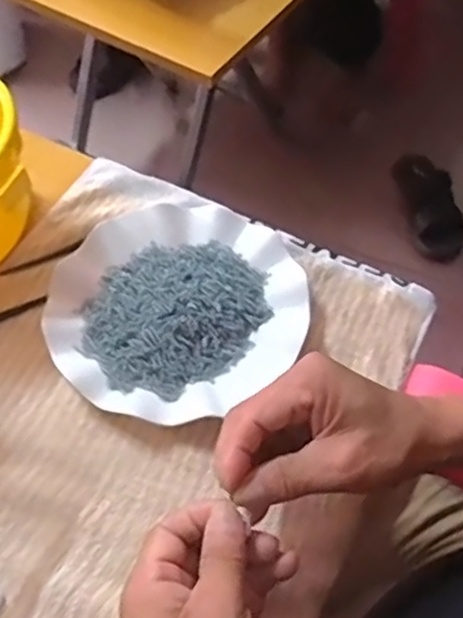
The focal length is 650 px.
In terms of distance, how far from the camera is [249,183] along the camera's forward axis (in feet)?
4.409

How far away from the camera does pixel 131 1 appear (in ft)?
2.397

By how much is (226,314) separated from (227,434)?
0.437 feet

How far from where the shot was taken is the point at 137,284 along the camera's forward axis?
48.7cm

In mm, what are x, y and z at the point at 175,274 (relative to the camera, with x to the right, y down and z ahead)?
(-39, -25, 492)

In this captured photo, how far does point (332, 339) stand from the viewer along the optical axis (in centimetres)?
49.0

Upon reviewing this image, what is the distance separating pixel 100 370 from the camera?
45.3cm

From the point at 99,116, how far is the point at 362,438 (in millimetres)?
1272

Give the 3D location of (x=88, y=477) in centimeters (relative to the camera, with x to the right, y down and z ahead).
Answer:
(-8.8, 10.8, 42.8)

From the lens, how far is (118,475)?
429 mm

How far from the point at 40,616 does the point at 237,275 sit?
254 mm

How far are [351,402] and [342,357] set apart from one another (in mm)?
145

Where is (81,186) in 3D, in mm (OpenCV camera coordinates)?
(-123, -103, 565)

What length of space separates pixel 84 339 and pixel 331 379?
0.200 meters

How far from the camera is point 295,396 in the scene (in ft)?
1.116

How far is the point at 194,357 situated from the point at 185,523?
136 mm

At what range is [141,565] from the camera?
1.081 feet

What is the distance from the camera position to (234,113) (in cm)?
130.2
